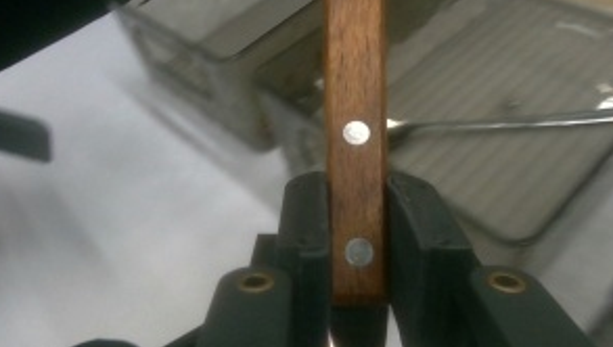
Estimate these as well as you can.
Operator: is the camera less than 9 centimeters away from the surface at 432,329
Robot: Yep.
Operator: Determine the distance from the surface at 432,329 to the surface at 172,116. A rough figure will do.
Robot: About 30 centimeters.
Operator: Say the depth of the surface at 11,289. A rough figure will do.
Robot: About 27 centimeters.
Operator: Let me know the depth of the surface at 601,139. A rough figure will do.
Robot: About 26 centimeters.
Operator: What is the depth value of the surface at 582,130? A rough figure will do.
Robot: About 26 centimeters.
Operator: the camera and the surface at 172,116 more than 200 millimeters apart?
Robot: Yep.
